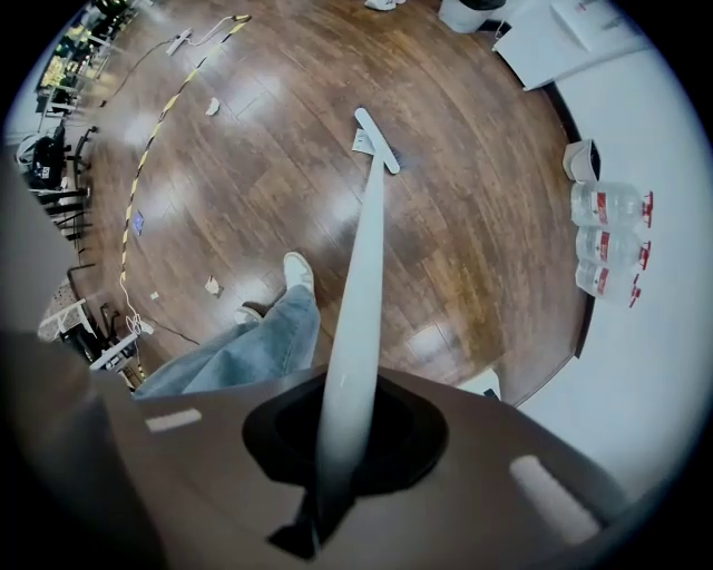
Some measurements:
Which object has the greater depth, pixel (484, 231) or pixel (453, 357)?
a) pixel (453, 357) b) pixel (484, 231)
a
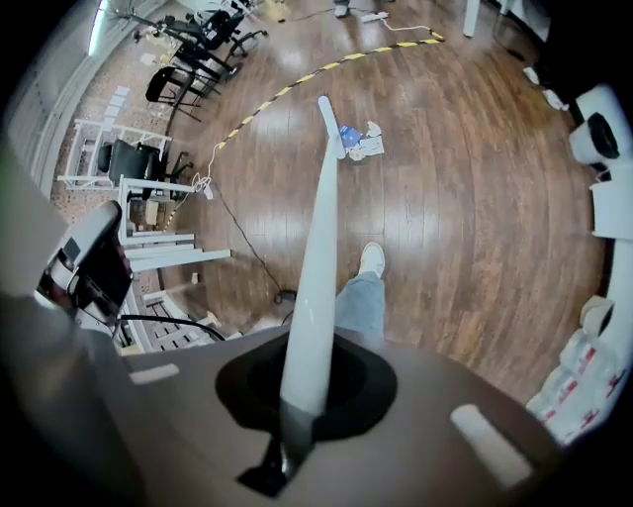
Which object has the greater depth, pixel (385, 118) or pixel (232, 301)?
a) pixel (385, 118) b) pixel (232, 301)
b
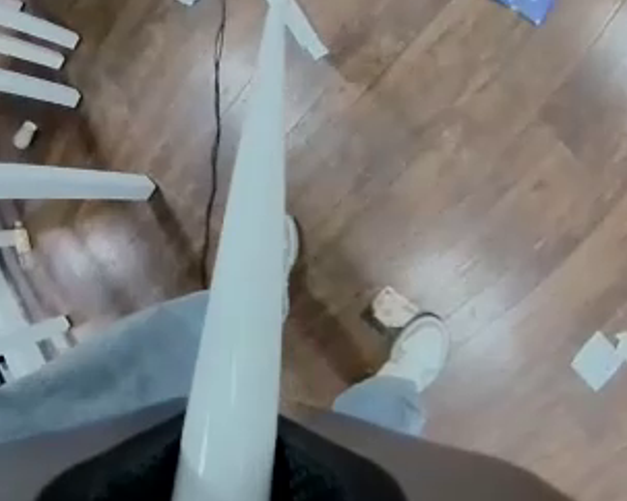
Which object has the greater depth, pixel (464, 193) or pixel (125, 5)?
a) pixel (464, 193) b) pixel (125, 5)
b
